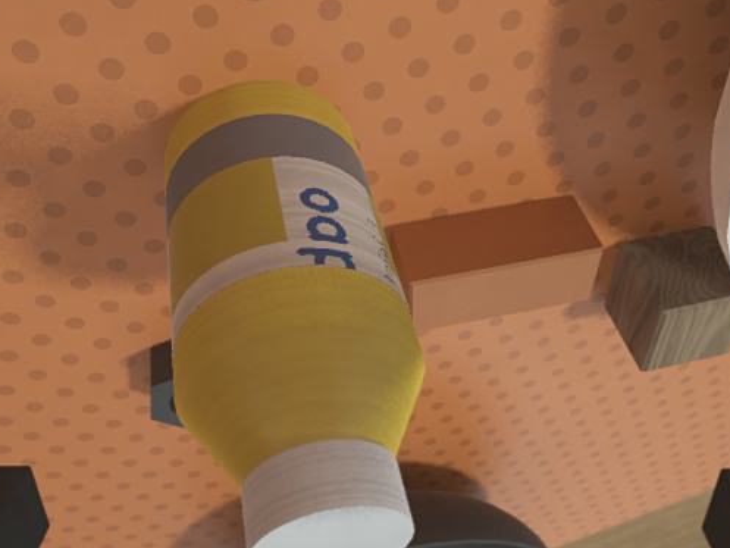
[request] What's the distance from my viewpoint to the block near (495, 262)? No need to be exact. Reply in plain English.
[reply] 22 cm or so.
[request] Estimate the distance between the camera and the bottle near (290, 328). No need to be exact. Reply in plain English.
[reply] It's roughly 13 cm from the lens.
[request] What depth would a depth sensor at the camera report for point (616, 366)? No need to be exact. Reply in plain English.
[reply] Looks like 32 cm.
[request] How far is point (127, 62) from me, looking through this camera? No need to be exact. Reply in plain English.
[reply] 18 cm.
